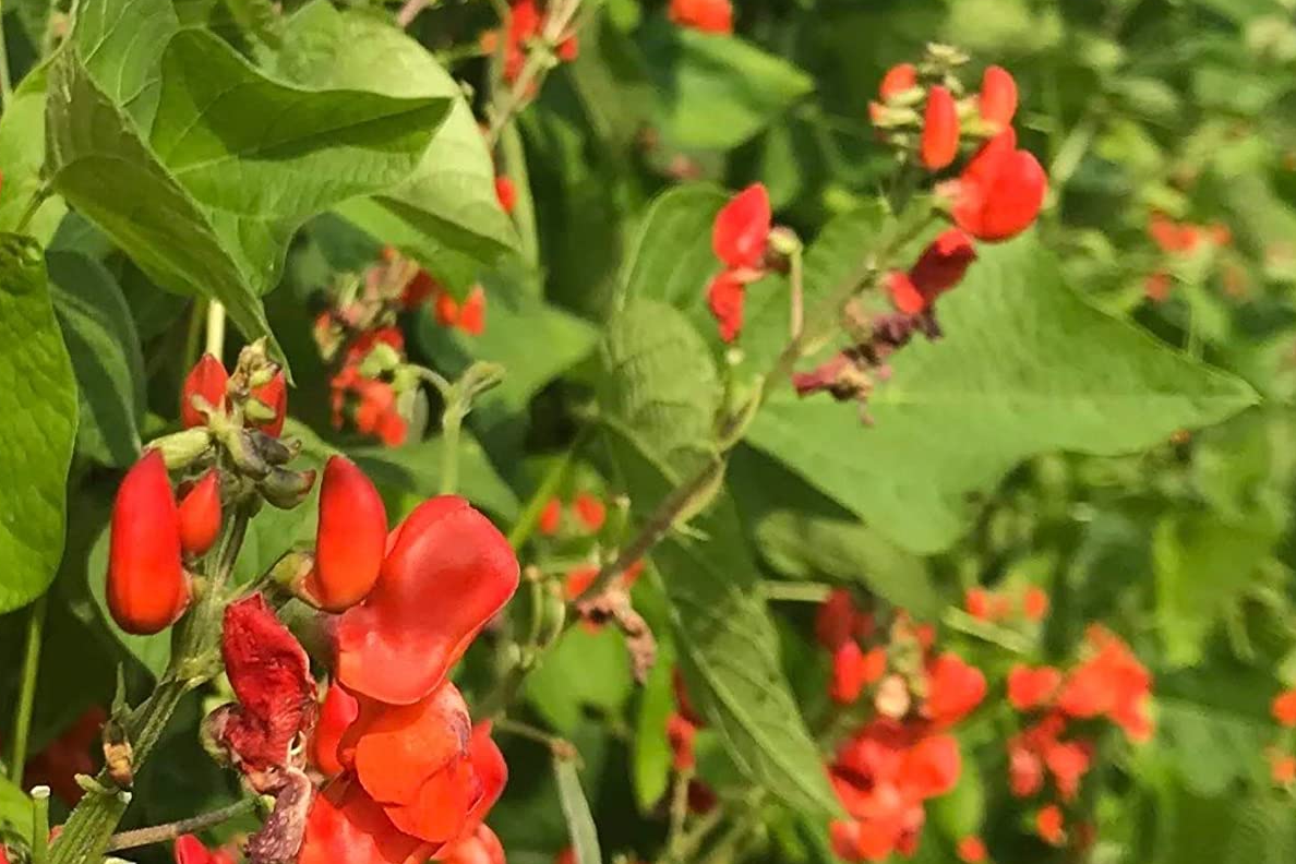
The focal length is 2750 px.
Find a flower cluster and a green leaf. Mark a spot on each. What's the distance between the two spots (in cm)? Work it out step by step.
Flower cluster: pixel (394, 748), depth ≈ 28.2 cm
Green leaf: pixel (992, 403), depth ≈ 56.2 cm
Gap in the image plane ≈ 13.0 cm
Depth gap = 56.2 - 28.2 = 28.0 cm
Straight-line distance = sqrt(gap in the image plane^2 + depth gap^2) = sqrt(13.0^2 + 28.0^2) = 30.9 cm
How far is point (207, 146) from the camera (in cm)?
40.1
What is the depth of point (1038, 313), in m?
0.56
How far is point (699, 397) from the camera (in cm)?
50.5
